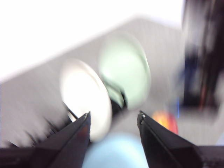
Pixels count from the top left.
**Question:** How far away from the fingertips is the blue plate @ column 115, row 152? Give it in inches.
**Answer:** The blue plate @ column 115, row 152 sits 14 inches from the gripper's fingertips.

